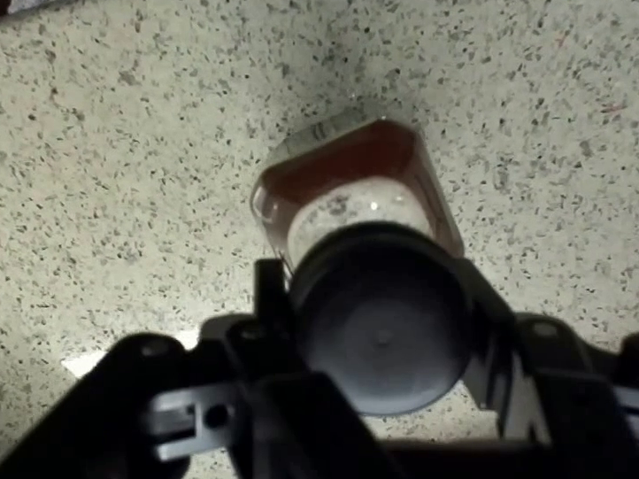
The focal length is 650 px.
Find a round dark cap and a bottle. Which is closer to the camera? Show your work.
Round dark cap: at (376, 294), depth ≈ 13.7 cm
Bottle: at (345, 174), depth ≈ 19.5 cm
Compare the depths: 13.7 < 19.5
Answer: round dark cap
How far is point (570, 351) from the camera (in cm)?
12.0
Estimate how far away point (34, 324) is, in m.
0.386
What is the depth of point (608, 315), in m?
0.373
